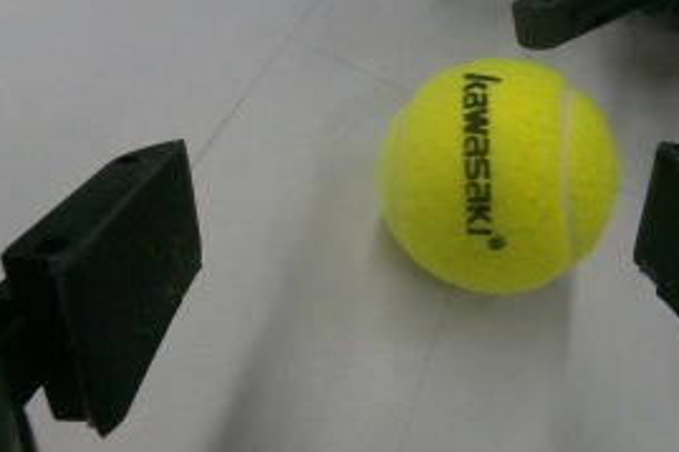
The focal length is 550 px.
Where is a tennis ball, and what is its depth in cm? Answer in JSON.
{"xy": [495, 157], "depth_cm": 13.0}
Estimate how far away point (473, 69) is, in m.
0.143
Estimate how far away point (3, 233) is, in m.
0.150
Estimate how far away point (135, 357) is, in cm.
8.0
